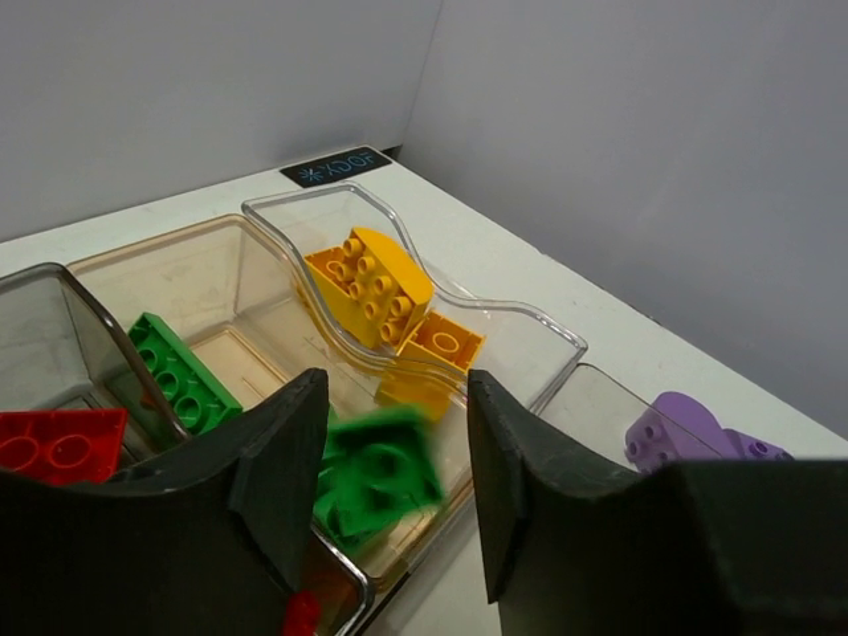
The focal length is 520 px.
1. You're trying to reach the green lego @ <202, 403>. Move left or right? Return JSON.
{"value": "left"}
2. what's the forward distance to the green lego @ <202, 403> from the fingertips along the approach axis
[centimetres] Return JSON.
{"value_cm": 2.4}
